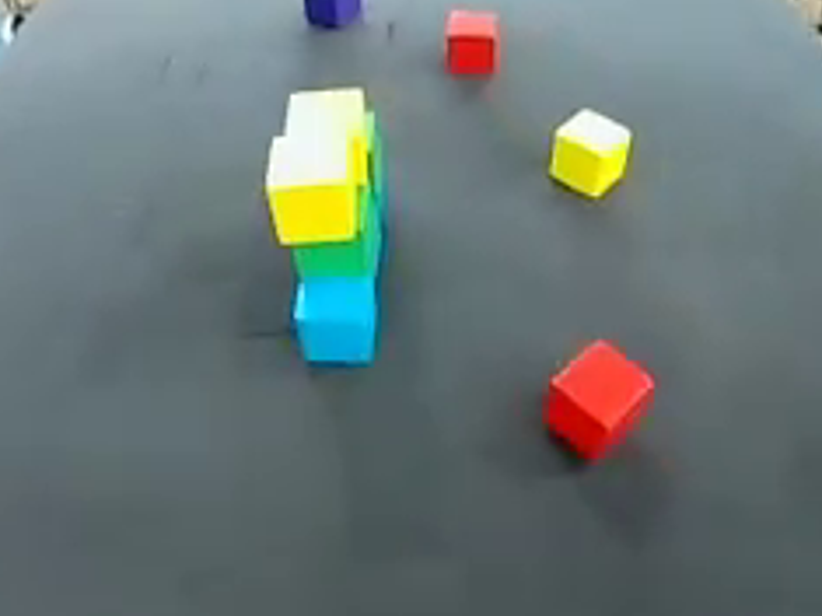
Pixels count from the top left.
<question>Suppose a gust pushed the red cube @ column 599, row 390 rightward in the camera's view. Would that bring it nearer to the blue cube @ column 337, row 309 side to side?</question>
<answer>No.</answer>
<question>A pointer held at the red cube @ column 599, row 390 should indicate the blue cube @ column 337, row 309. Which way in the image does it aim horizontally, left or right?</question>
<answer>Left.</answer>
